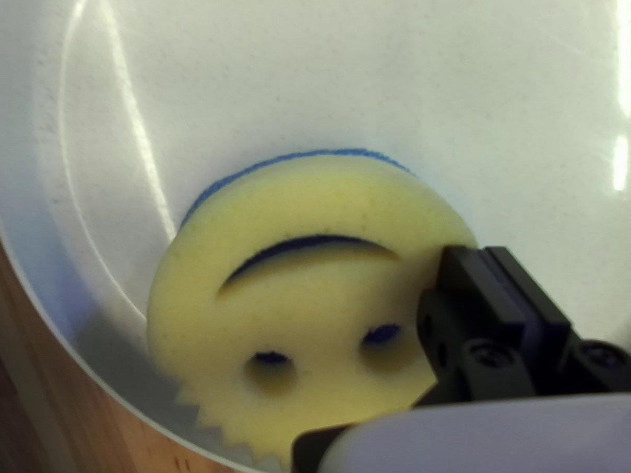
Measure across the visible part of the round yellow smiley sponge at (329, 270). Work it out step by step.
Real size ≈ 9.9 cm
Edges: (224, 435), (396, 166)
Size in pixels = sqrt((396 - 224)^2 + (435 - 166)^2) = 319 px
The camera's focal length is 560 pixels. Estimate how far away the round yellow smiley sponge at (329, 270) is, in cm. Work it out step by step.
Depth = focal length * real size / size in pixels = 560 * 9.9 / 319 = 17.4 cm
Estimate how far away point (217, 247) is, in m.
0.153
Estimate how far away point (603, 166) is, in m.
0.179
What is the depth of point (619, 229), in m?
0.187
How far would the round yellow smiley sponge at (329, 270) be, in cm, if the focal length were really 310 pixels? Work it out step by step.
Depth = focal length * real size / size in pixels = 310 * 9.9 / 319 = 9.6 cm
